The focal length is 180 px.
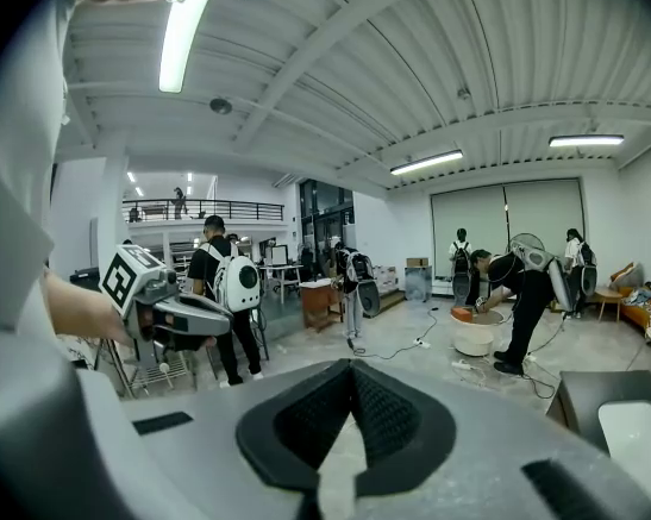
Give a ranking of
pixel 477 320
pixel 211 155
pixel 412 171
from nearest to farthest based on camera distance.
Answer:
pixel 477 320 < pixel 211 155 < pixel 412 171

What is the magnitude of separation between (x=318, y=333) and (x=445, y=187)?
4.34m

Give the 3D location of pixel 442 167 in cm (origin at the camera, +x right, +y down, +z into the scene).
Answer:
(241.1, -203.4, 318.7)

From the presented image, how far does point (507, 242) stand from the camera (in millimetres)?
2775

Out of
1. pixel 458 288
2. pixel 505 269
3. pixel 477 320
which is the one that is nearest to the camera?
pixel 505 269

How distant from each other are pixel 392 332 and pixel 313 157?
321.4 cm

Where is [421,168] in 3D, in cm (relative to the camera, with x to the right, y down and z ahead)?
(200.5, -200.8, 336.2)

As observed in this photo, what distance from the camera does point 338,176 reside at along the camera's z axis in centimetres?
354.4

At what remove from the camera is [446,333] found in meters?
2.13

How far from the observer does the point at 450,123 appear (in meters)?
1.81

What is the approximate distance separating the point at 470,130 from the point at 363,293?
2586 millimetres

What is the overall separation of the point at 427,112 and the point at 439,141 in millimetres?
466

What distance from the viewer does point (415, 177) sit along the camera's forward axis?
12.735 ft

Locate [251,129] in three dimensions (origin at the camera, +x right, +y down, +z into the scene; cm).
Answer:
(-86.4, -148.0, 179.4)

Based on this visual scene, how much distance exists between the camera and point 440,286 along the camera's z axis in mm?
3915

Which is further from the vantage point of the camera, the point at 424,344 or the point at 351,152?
the point at 351,152

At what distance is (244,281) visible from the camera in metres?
1.51

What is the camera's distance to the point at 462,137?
5.824ft

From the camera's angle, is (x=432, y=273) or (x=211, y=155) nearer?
(x=211, y=155)

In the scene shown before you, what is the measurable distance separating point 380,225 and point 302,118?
383.9cm

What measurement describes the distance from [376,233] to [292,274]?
2.78 metres

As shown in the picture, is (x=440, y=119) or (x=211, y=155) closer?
(x=440, y=119)

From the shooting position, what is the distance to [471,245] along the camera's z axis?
3.41 m
